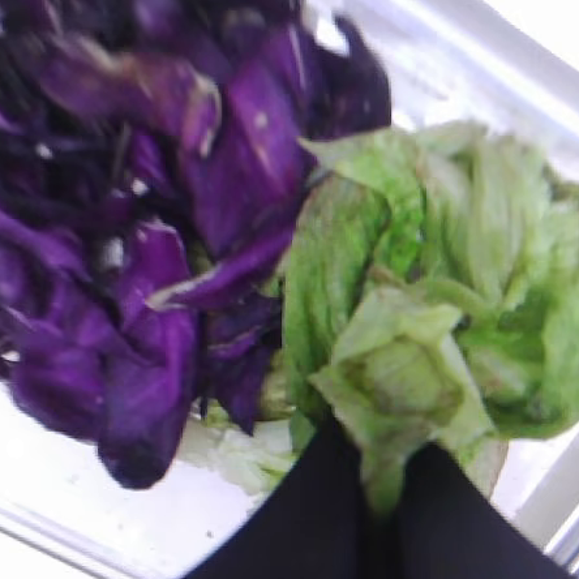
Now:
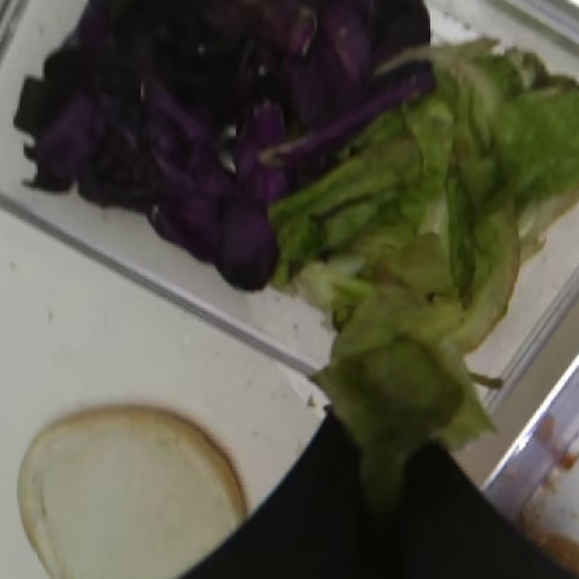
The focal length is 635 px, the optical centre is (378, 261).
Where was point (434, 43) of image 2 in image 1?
[397, 125]
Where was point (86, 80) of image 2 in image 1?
out of view
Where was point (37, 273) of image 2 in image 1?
out of view
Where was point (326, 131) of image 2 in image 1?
[245, 258]
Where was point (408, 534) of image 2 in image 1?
on the gripper
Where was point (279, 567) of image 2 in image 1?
on the gripper
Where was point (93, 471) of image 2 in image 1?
out of view
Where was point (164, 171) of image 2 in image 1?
[13, 320]
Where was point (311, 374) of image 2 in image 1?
hidden
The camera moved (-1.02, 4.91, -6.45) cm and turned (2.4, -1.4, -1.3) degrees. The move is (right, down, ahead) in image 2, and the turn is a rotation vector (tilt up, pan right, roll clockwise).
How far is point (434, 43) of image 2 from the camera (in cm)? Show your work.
In image 1: (397, 125)
Lens distortion: small
Without the rotation = (397, 125) rotated by (-2.4, 1.4, 1.3) degrees = (415, 153)
Shift in y = 153 - 43 = 110 px
Pixels from centre = 153 - 261 = -108 px
Depth = (focal length × move down - pixels from centre × move ahead) / shift = (635 × 4.91 - (-108) × (-6.45)) / 110 = (3117.85 - 696.6) / 110 = 2421.25 / 110 = 22.0 cm
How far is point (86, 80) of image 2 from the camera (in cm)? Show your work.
In image 1: out of view, so can't triangulate
Depth by eye ≈ 21.1 cm
